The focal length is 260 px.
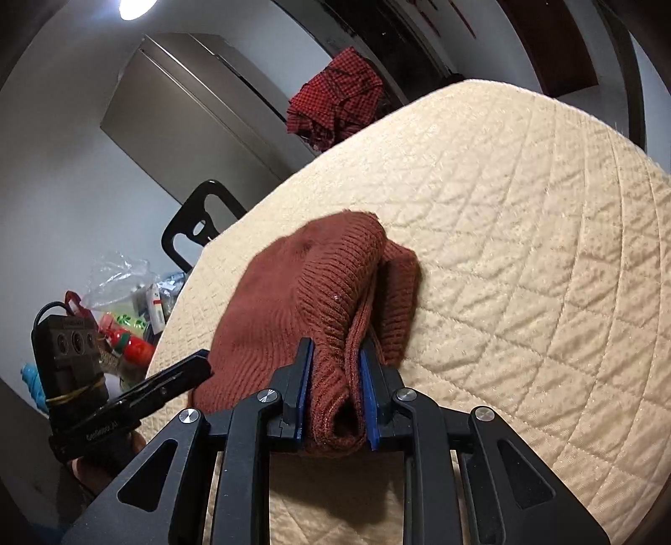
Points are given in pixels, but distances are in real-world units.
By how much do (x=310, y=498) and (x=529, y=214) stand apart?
0.210 metres

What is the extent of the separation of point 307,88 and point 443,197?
37.85 inches

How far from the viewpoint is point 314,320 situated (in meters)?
0.118

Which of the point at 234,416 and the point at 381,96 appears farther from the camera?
the point at 381,96

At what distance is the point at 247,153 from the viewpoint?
97.6 centimetres

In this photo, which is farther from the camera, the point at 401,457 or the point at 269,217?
the point at 269,217

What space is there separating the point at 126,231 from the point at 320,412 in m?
1.304

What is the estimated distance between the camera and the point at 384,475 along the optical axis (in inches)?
3.77

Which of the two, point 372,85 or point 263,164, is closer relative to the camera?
point 372,85

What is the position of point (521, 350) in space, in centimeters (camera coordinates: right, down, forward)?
(8.4, 3.0, 9.0)

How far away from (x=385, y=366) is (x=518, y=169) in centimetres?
17.6

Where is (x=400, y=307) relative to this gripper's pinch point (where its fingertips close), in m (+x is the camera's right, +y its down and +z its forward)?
(0.036, -0.023, 0.010)

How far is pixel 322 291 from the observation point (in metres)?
0.125

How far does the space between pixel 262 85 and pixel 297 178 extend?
1193 mm

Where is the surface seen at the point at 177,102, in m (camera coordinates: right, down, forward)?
(-0.674, -0.775, 0.759)

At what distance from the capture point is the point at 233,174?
1.043m

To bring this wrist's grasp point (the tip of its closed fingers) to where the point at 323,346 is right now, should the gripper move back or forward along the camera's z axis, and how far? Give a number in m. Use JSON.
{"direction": "back", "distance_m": 0.023}

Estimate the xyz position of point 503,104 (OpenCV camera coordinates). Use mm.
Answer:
(211, -221, 209)

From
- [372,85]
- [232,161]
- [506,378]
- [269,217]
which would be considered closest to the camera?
[506,378]

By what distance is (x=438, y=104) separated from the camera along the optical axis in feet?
1.051

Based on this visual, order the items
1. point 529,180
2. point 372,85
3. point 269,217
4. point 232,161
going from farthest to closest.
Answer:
1. point 232,161
2. point 372,85
3. point 269,217
4. point 529,180

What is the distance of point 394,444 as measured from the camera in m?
0.066

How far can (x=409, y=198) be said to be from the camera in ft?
0.706

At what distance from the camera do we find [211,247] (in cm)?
69.8

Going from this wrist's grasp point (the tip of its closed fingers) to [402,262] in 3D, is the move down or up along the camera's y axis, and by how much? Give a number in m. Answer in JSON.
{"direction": "up", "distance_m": 0.048}

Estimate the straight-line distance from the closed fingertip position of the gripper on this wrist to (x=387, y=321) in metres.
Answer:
0.032

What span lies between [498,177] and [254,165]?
1074mm
